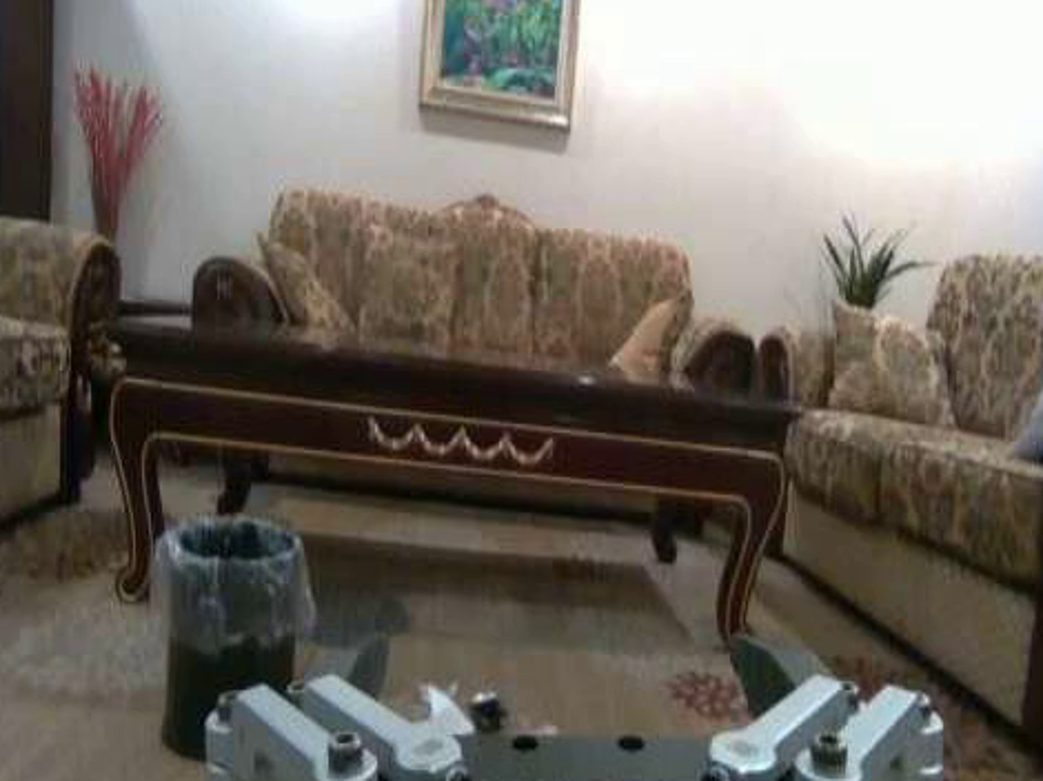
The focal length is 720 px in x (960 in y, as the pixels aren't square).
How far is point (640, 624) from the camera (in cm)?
193.9
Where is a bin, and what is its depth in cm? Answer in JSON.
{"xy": [231, 617], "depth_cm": 115.6}
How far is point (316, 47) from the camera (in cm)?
353.5
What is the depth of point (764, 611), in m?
2.122
